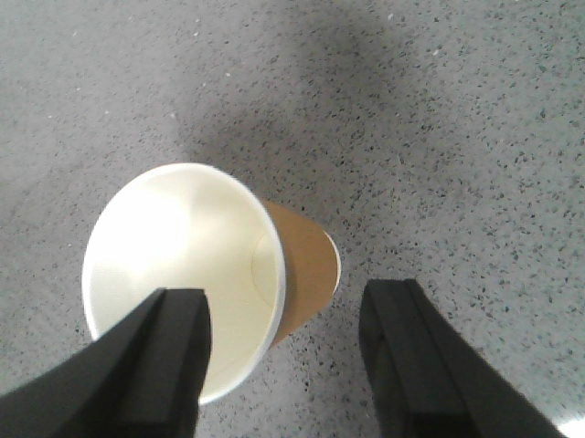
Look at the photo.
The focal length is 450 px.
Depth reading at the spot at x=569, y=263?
23.6 cm

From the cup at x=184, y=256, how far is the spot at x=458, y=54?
19.6 cm

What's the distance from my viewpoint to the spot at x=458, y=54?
27.0 cm

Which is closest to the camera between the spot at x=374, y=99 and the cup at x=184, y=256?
The cup at x=184, y=256

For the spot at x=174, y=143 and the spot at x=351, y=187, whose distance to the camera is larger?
The spot at x=174, y=143

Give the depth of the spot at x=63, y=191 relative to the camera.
38.4 cm

